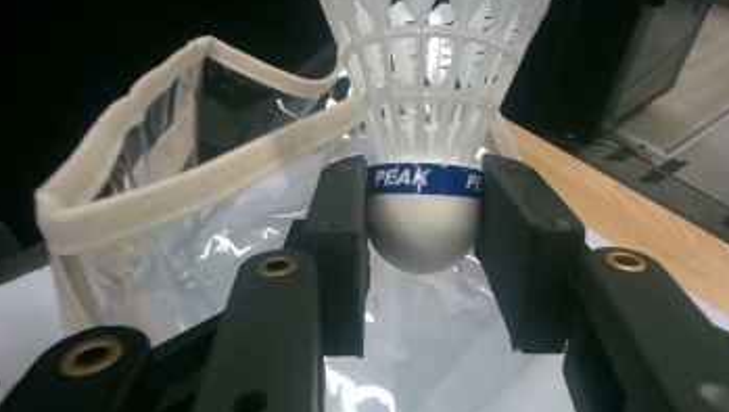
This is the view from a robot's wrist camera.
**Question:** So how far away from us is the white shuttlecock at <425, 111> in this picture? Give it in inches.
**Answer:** 3.9 in, roughly.

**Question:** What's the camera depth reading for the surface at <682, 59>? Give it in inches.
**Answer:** Looks like 67.5 in.

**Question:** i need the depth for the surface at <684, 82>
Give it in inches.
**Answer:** Looks like 76.2 in.

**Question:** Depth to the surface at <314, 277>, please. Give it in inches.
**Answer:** 2.8 in or so.

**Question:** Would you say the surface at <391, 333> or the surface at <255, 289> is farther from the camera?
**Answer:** Farther: the surface at <391, 333>

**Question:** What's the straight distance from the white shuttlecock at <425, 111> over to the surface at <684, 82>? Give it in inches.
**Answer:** 93.8 in

